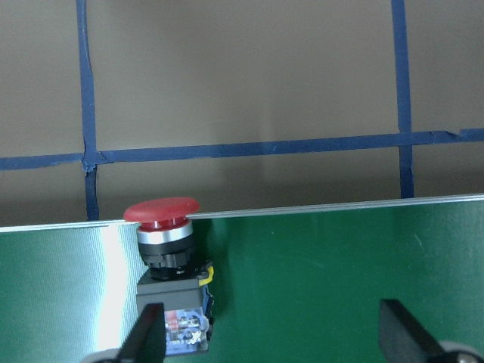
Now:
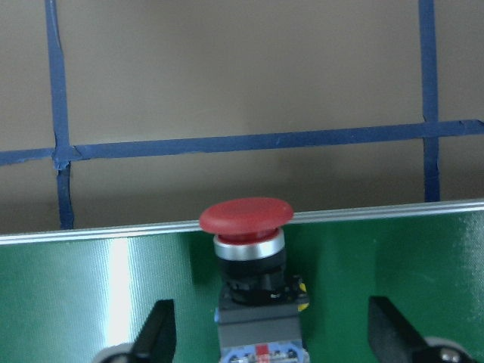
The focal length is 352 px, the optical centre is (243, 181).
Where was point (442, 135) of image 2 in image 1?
[415, 144]
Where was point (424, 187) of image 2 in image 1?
[400, 189]
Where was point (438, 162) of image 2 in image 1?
[411, 167]
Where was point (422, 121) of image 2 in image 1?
[397, 131]
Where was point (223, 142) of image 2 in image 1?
[228, 149]
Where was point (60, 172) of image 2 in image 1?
[88, 173]
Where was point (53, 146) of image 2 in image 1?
[82, 151]
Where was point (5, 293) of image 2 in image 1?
[48, 270]
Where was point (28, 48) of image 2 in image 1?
[63, 69]
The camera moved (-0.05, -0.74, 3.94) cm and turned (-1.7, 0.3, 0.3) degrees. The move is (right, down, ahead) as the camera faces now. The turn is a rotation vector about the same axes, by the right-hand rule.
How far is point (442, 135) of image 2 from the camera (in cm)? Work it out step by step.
In image 1: (415, 144)
Lens distortion: small
Without the rotation = (415, 144) rotated by (1.7, -0.3, -0.3) degrees = (413, 133)
Shift in x = 413 - 442 = -29 px
Pixels from centre = 413 - 243 = 170 px
Depth = (focal length · move right - pixels from centre · move ahead) / shift = (352 · (-0.05) - 170 · 3.94) / (-29) = (-17.6 - 669.8) / (-29) = -687.4 / (-29) = 23.7 cm
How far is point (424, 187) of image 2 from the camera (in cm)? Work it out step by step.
In image 1: (400, 189)
Lens distortion: small
Without the rotation = (400, 189) rotated by (1.7, -0.3, -0.3) degrees = (398, 178)
Shift in x = 398 - 424 = -26 px
Pixels from centre = 398 - 243 = 155 px
Depth = (focal length · move right - pixels from centre · move ahead) / shift = (352 · (-0.05) - 155 · 3.94) / (-26) = (-17.6 - 610.7) / (-26) = -628.3 / (-26) = 24.2 cm
